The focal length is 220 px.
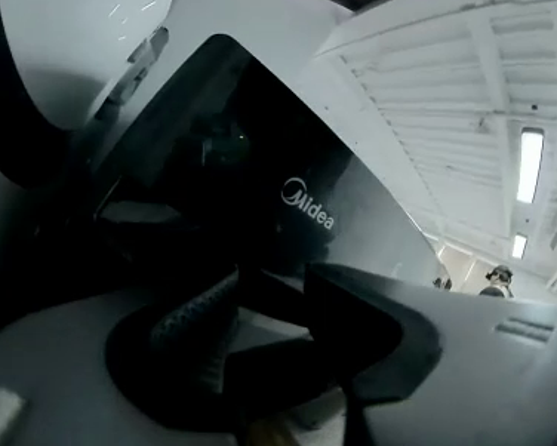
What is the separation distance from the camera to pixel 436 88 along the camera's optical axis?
183.2cm

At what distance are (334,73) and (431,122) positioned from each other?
151.2 centimetres

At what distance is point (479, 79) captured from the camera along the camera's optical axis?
54.10 inches

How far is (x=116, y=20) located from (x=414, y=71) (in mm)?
2704

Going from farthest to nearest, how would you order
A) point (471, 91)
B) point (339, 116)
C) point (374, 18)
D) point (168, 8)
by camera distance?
1. point (339, 116)
2. point (471, 91)
3. point (374, 18)
4. point (168, 8)

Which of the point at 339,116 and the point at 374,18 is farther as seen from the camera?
the point at 339,116

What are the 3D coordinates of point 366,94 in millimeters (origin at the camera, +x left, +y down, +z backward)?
(-1282, -1771, -2673)

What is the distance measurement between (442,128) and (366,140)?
5.502 feet

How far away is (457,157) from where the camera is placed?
8.887 ft

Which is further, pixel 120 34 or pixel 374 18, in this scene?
pixel 374 18

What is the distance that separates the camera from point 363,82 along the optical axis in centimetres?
247.9

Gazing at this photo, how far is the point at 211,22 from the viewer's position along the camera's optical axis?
1062mm

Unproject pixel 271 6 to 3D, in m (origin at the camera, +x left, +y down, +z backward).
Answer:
(0.052, -1.569, -1.145)

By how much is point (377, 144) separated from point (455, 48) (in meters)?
2.660

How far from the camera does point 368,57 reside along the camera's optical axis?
78.74 inches

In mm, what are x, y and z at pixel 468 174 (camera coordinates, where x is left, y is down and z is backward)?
(-2999, -587, -2848)

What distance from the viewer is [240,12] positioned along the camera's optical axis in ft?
3.584

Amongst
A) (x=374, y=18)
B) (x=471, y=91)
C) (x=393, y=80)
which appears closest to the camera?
(x=374, y=18)

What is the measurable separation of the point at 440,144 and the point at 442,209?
2.654m

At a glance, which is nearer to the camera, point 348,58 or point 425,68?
point 425,68

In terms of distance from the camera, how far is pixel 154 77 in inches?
43.42

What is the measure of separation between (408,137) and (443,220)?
3.320 metres

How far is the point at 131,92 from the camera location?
90.5 cm
